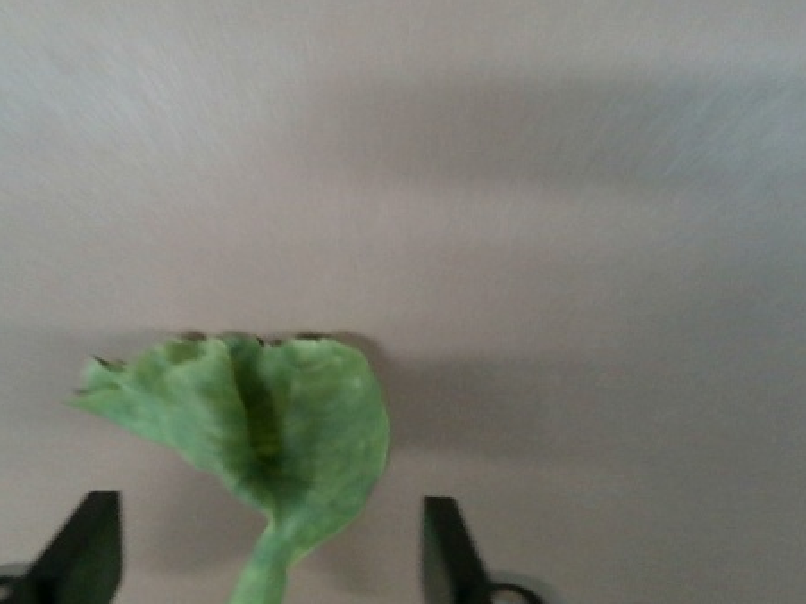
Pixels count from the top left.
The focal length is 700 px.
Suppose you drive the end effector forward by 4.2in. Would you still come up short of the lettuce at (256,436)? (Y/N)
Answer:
N
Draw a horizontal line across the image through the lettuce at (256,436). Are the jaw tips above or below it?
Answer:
below
